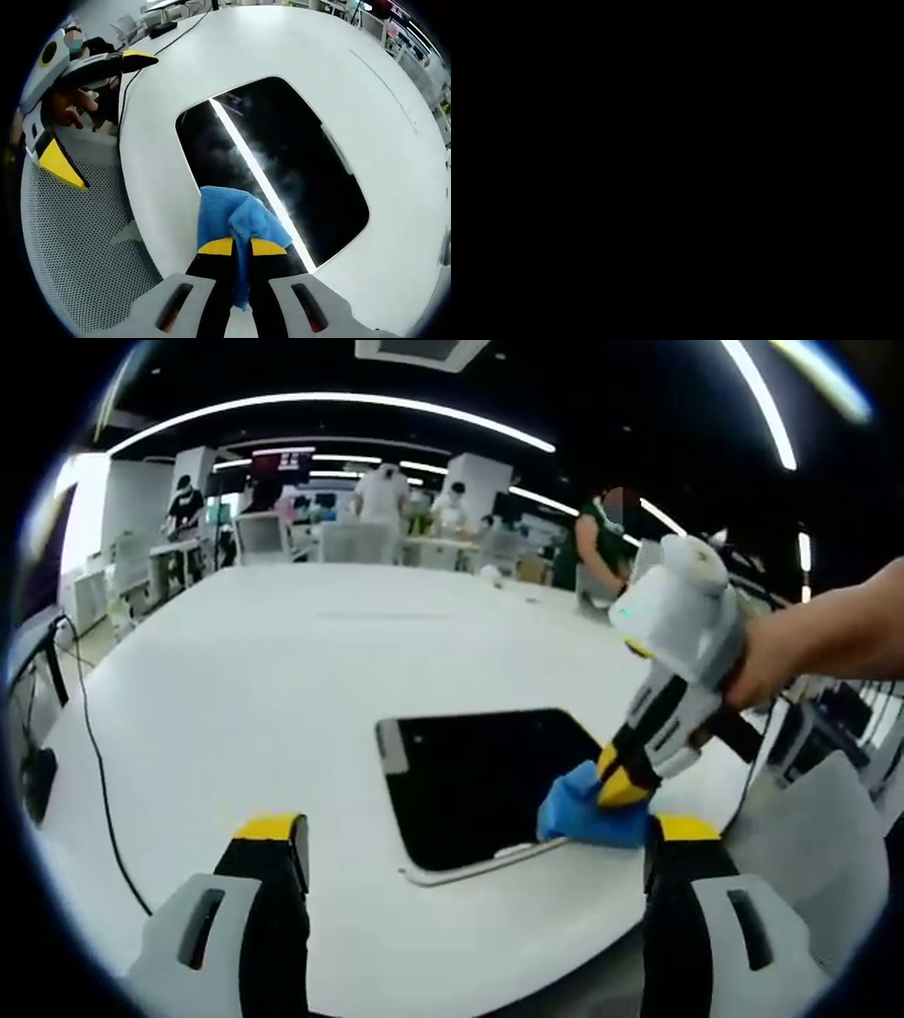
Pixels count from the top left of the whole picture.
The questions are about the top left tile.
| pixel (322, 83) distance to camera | 17.4 cm |
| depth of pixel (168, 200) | 14.6 cm |
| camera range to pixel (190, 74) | 19.2 cm |
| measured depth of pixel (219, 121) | 15.9 cm |
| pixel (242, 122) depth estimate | 15.7 cm |
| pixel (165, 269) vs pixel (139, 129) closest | pixel (165, 269) |
